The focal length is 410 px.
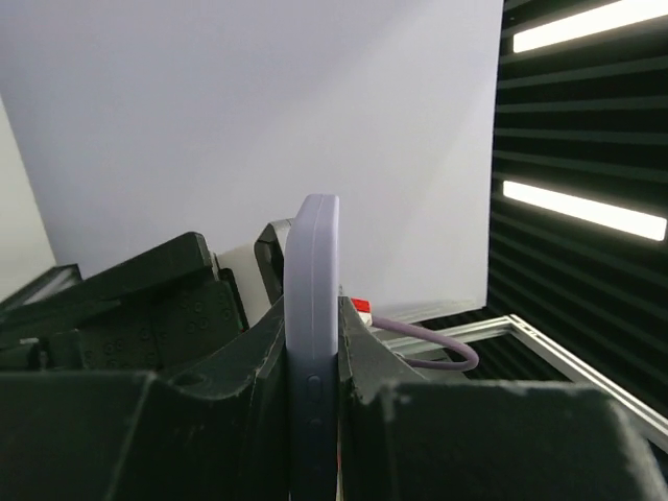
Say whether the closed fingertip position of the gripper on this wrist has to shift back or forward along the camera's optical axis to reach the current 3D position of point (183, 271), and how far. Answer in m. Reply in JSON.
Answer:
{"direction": "forward", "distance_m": 0.067}

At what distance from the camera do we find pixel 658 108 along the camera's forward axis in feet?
5.614

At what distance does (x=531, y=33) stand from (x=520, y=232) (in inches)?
47.53

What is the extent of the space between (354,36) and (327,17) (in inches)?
2.40

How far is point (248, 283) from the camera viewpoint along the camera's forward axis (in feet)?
0.788

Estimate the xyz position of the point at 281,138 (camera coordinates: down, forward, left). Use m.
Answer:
(-0.229, 0.803, 0.099)

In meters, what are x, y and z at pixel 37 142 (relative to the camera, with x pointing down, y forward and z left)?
(-0.194, 0.697, 0.507)

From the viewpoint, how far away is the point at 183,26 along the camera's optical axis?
0.704m

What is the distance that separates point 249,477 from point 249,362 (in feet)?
0.075

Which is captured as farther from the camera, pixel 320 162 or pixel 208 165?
pixel 320 162

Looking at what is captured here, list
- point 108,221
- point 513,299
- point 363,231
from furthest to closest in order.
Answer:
point 513,299, point 363,231, point 108,221

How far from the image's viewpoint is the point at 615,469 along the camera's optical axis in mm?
30

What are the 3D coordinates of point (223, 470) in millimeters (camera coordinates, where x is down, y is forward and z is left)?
(30, 57, 15)

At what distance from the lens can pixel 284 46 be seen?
2.477 ft

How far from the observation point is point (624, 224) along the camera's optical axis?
6.378 feet

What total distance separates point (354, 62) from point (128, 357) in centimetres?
73.3

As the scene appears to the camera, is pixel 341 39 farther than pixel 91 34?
Yes

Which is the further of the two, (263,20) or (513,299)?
(513,299)

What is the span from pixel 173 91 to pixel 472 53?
60.1cm

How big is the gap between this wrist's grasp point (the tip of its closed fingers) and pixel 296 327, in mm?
58

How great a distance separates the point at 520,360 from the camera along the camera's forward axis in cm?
302.0

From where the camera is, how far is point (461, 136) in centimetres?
89.8

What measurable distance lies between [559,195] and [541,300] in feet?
2.420

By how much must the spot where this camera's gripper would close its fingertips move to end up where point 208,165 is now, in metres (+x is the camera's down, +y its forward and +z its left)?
(-0.188, 0.632, 0.231)

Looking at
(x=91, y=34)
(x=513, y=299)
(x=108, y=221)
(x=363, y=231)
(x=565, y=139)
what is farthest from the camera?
(x=513, y=299)

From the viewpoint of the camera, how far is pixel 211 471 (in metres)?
0.053

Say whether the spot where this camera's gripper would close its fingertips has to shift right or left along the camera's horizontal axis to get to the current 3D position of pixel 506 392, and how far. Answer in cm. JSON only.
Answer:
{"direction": "right", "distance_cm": 1.9}
